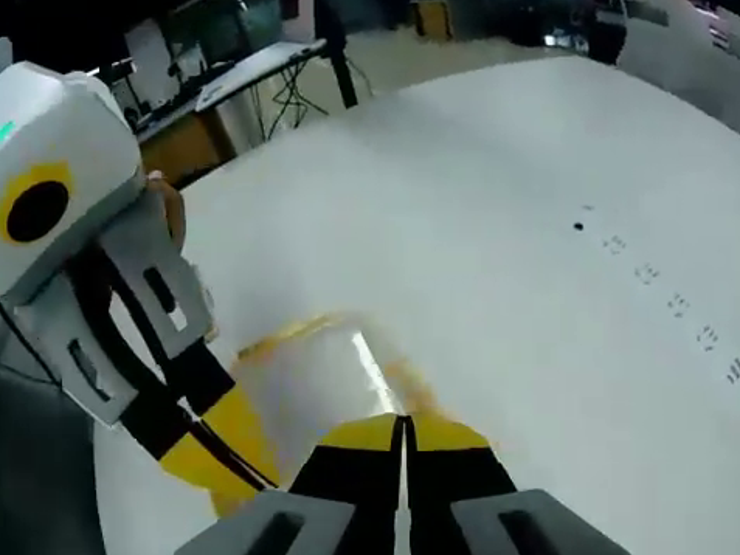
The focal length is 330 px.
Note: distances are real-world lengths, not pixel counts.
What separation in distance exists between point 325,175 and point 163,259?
0.357 metres

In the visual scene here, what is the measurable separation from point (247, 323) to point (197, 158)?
1708mm

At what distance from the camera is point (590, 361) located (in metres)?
0.190

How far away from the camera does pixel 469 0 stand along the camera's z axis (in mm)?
3352

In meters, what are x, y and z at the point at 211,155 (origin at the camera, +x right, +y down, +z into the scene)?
(-0.920, -0.686, 1.638)

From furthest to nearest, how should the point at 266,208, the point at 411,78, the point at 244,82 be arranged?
the point at 411,78, the point at 244,82, the point at 266,208

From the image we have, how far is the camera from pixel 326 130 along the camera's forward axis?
54.7 cm

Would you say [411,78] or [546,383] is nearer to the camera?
[546,383]

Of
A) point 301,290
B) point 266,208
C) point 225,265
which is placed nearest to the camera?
point 301,290

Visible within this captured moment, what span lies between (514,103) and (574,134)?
144mm

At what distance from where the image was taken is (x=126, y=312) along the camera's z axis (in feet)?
1.210

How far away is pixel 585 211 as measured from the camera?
277mm

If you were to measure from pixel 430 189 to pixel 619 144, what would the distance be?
0.296m

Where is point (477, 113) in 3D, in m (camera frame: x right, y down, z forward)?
(0.168, -0.265, 0.462)

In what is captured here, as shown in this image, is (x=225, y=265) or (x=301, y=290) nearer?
(x=301, y=290)

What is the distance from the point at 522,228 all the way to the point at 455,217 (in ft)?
0.223

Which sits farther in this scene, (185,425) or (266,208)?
(266,208)

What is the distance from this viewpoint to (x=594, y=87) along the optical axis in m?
0.480

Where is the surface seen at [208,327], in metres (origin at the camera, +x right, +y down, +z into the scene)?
(-0.061, 0.019, 0.113)

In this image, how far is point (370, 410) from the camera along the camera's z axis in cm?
21.7

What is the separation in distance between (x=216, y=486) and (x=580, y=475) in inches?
7.90

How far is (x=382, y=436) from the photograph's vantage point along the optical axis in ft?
0.296

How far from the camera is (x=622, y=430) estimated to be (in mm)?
151
